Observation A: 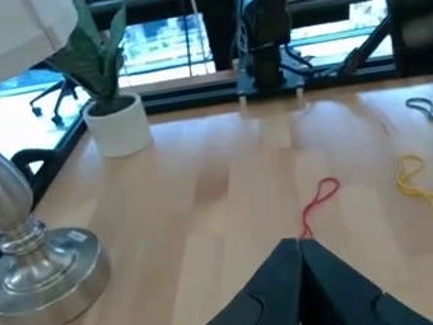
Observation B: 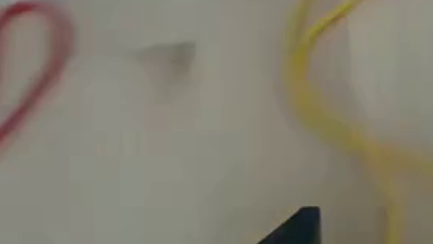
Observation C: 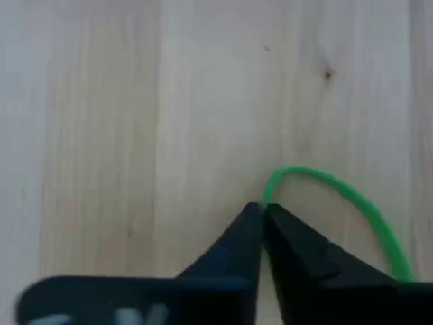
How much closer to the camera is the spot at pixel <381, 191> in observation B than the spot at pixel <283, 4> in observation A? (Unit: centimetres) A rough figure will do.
51 centimeters.
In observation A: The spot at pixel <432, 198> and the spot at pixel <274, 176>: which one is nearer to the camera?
The spot at pixel <432, 198>.
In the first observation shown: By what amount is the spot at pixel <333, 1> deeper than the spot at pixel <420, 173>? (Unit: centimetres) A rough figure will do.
51 centimeters.
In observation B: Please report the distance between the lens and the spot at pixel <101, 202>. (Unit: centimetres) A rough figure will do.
16 centimeters.
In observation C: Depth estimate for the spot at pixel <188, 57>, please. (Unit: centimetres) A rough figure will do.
10 centimeters.
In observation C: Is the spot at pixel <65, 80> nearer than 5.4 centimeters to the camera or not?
No.
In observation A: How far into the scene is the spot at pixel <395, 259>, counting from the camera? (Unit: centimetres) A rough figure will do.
40 centimeters.
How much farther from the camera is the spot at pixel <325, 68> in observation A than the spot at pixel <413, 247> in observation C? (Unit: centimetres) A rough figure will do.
70 centimeters.
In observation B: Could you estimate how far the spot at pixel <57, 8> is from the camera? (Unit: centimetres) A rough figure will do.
18 centimeters.
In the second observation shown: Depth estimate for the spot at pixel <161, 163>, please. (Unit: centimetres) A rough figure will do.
16 centimeters.
